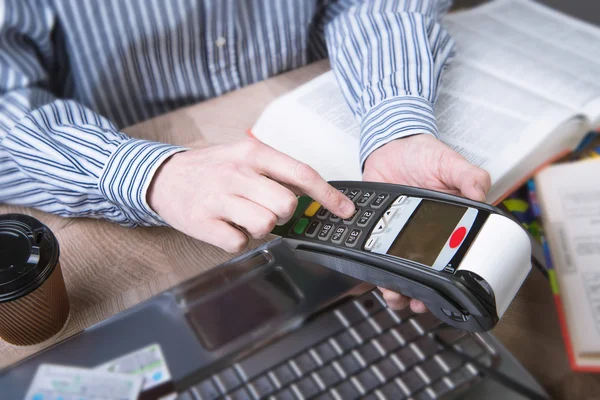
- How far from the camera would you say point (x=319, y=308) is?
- ~0.630 metres
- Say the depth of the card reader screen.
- ~0.591 metres
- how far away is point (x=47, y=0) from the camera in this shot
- ~0.767 metres
